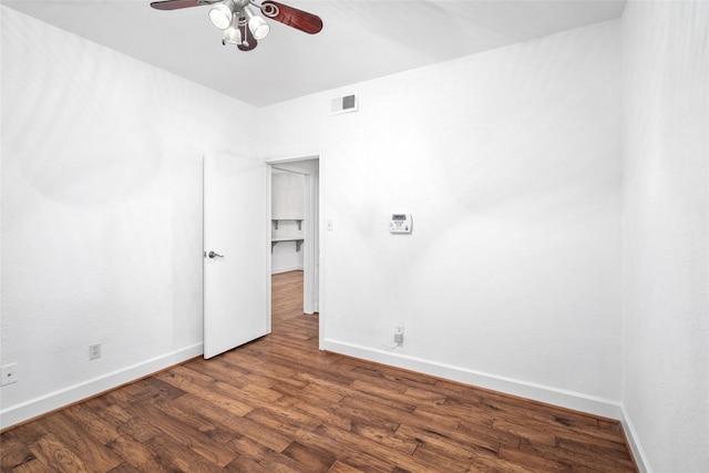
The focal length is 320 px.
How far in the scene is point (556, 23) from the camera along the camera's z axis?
2180 mm

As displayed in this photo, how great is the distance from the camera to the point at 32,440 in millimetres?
1930

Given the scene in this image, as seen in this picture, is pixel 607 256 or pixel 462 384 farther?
pixel 462 384

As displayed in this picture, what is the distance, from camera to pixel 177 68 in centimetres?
284

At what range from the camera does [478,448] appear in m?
1.88

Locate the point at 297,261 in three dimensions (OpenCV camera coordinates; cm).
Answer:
(-155, 69, 871)

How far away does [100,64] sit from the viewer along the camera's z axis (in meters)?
2.46

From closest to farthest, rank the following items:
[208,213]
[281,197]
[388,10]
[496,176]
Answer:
[388,10] < [496,176] < [208,213] < [281,197]

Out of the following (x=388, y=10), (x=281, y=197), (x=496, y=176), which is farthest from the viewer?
(x=281, y=197)

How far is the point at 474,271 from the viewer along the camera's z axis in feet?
8.52

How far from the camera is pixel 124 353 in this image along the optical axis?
2643mm

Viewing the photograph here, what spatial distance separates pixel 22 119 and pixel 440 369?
3.53 m

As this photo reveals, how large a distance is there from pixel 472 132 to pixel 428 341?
5.91 feet

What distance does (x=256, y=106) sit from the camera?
3.76 m

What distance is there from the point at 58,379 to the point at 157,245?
1.16 m

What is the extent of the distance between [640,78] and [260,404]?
3.11 meters

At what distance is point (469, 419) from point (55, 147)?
11.2 ft

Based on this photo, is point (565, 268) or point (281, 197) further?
point (281, 197)

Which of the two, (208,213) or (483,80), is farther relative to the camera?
(208,213)

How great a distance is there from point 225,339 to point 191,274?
2.45ft

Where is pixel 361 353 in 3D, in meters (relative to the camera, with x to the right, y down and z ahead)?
(0.07, 1.15, 3.14)

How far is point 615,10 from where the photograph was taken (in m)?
2.02

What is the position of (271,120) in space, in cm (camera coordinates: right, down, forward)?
(-95, -134, 368)
